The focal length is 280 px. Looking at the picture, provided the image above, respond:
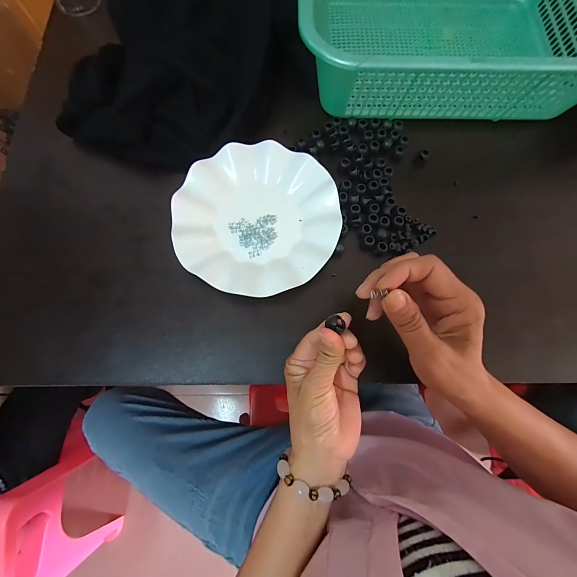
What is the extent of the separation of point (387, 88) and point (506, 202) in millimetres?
203

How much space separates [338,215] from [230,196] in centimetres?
13.0

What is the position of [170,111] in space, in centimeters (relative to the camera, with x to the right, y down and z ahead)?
(-14.0, -20.8, 33.2)

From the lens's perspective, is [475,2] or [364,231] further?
[475,2]

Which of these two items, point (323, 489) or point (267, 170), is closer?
point (323, 489)

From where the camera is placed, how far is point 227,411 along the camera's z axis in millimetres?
938

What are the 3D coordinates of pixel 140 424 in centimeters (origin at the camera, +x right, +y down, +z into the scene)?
(-23.6, 21.7, 44.8)

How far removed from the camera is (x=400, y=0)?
42.4cm

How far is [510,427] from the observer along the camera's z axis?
23.8cm

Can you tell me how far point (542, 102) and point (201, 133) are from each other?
16.22 inches

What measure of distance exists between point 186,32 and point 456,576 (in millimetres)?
524

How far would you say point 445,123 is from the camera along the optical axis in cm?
36.2

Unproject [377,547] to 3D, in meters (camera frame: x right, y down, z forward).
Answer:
(0.064, 0.185, 0.201)

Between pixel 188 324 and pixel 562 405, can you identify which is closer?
pixel 188 324

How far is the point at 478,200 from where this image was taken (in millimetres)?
350

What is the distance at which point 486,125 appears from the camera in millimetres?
372

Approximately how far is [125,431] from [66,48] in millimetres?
576

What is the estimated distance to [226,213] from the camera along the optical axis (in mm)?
332

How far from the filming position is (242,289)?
29.6 centimetres

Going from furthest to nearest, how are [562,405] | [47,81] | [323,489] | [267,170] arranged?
[562,405] > [47,81] > [267,170] > [323,489]

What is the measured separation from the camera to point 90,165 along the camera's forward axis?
0.367 m

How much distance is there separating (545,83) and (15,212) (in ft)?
2.016

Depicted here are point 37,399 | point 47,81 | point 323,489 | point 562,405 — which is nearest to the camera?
point 323,489
